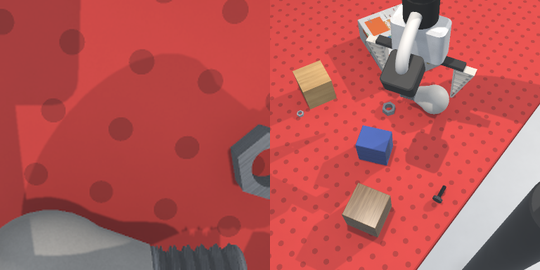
[request] How much distance lies between the spot at pixel (61, 267) and the spot at pixel (162, 208), point to point?
Options: 33 mm | 50 mm
[reply] 50 mm
[request] How do the spot at pixel (61, 267) and the spot at pixel (183, 33) compare, which is closer to the camera?
Options: the spot at pixel (183, 33) | the spot at pixel (61, 267)
[reply] the spot at pixel (61, 267)
[request] What depth does the camera see the spot at pixel (162, 208) at?
Options: 102 mm | 188 mm
[reply] 188 mm
[request] What is the depth value of the spot at pixel (196, 4)?
Options: 362 mm | 171 mm
[reply] 171 mm
[request] What's the distance from my viewpoint to the spot at pixel (226, 267)?
Options: 83 mm | 162 mm
[reply] 162 mm
[request] quick q: the spot at pixel (187, 0) under 90 mm from the cam?
Options: Yes | No
[reply] No
